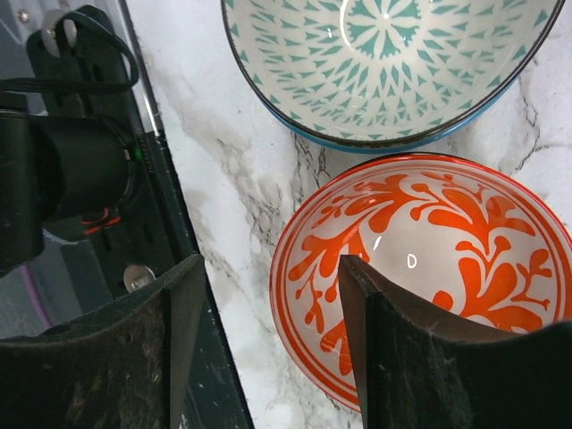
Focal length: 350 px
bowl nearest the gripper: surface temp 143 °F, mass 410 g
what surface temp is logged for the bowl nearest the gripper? 143 °F
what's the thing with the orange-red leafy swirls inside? a bowl
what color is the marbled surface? The marbled surface is white with grey veining.
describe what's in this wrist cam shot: Two patterned bowls, one with teal-green marks and one with orange-red swirls, sit on a marbled surface beside some dark equipment, with two dark gripper fingers at the bottom.
How far back from the lens is point x=483, y=146 (millimeters)? Leave out the unit. 181
